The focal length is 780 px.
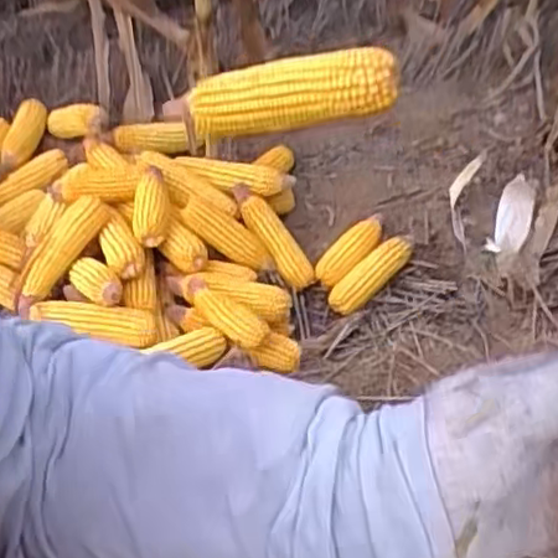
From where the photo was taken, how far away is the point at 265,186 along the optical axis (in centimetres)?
123.1

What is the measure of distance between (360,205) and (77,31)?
88.3 cm

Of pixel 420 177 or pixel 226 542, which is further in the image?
pixel 420 177

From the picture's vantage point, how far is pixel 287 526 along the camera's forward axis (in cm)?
32.6

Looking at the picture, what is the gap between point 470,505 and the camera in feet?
1.011

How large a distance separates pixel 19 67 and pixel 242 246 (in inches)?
31.84

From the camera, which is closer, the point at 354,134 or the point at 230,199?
the point at 230,199

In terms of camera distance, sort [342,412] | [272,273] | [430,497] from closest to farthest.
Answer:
[430,497] < [342,412] < [272,273]

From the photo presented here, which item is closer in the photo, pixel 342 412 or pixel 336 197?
pixel 342 412

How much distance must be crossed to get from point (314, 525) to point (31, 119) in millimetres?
1258

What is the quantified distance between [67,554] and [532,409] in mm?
225

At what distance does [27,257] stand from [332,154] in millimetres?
560

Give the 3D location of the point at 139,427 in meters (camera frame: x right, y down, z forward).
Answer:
(-0.063, 0.067, 0.347)

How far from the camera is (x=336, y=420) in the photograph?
1.110 feet

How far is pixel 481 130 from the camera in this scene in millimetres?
1476

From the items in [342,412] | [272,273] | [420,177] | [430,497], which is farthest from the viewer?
[420,177]

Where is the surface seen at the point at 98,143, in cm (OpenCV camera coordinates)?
(-30.5, -22.7, 132.2)

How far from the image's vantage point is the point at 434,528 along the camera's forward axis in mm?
309

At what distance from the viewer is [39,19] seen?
1798 millimetres

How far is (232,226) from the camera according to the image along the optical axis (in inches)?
46.85

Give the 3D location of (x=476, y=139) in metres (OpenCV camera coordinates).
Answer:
(0.359, -0.251, 1.452)

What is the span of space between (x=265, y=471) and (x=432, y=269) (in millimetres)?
980

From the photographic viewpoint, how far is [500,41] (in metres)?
1.622
